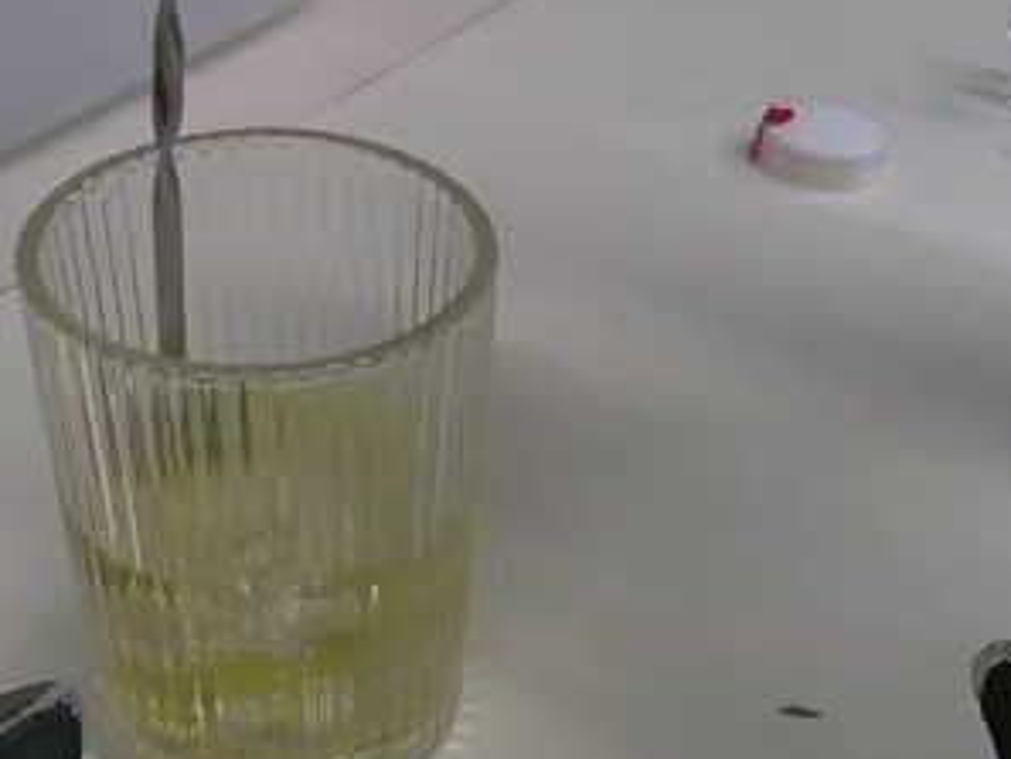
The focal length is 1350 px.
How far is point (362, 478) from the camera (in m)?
0.18
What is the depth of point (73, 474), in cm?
18.9
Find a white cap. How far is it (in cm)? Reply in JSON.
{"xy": [822, 144], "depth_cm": 39.1}
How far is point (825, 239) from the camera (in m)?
0.37
